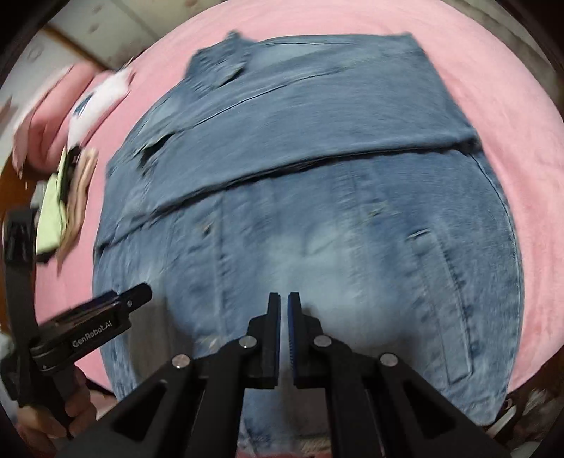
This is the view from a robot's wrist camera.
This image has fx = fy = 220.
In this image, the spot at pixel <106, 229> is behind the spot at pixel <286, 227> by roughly 106 millimeters.
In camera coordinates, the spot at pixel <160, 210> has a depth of 229 millimeters.
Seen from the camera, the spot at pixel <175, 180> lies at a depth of 229 millimeters.
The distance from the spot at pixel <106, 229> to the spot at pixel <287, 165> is 319 millimeters.
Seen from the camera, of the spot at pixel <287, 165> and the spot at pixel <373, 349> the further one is the spot at pixel <287, 165>.
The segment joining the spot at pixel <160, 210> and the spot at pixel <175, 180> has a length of 40 millimeters.
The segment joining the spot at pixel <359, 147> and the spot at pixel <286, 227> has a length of 91 millimeters.
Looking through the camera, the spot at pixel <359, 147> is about 159 millimeters away.
